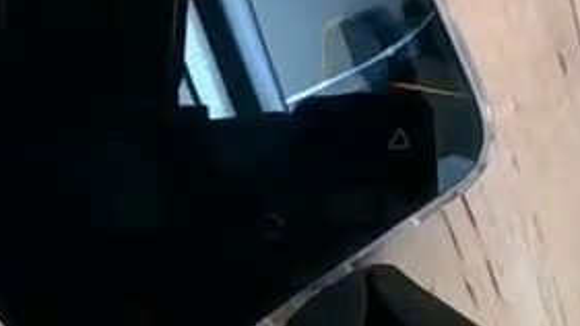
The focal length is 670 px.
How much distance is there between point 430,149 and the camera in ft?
0.36

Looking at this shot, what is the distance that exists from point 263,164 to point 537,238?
53 mm

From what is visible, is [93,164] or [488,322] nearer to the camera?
[93,164]

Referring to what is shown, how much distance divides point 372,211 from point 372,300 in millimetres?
21

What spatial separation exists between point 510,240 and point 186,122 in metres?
0.06

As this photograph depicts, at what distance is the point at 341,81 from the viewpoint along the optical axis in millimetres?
104

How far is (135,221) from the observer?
0.10m

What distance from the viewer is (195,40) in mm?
96

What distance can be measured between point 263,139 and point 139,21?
0.082 ft

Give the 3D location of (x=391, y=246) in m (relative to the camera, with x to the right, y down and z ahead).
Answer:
(0.017, 0.014, 0.111)

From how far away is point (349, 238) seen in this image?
109mm

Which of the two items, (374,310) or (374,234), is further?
(374,234)

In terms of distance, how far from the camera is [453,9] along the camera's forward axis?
0.11 meters

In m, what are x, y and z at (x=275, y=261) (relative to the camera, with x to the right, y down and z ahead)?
(-0.002, 0.016, 0.106)

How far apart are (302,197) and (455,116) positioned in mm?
29

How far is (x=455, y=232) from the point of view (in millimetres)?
114

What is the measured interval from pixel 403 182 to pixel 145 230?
4.2cm

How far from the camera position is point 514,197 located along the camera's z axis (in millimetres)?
116

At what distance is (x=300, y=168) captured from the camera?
0.10 meters

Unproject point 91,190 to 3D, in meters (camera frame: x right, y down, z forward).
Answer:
(-0.028, 0.004, 0.095)
